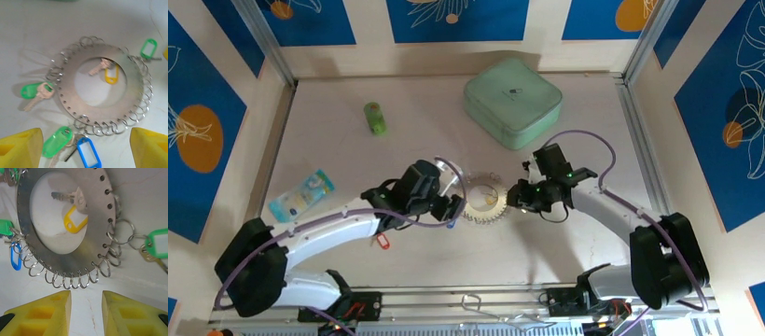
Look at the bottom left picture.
How far must you still advance to be level with the yellow-tagged key @ (73,222)? No need to be exact.
The forward offset of the yellow-tagged key @ (73,222) from the gripper's fingertips along the approach axis is 8 cm.
How far should the hand move laterally to line up with the blue-tagged key @ (16,256)? No need to be exact.
The left-right offset of the blue-tagged key @ (16,256) with respect to the end effector is 11 cm left.
How far in front of the tool tip does the blue-tagged key @ (16,256) sit along the gripper's axis, ignoring sideways offset? No need to be exact.
In the pointing direction, the distance still to close between the jaws and the blue-tagged key @ (16,256) is 12 cm.
End effector frame, image vertical: up or down toward the yellow-tagged key @ (73,222)?
Judging by the wrist camera, the tool tip reaches alignment with the yellow-tagged key @ (73,222) by moving up.
Compared with the jaws, is the yellow-tagged key @ (73,222) on the left or the right?
The side of the gripper that the yellow-tagged key @ (73,222) is on is the left.
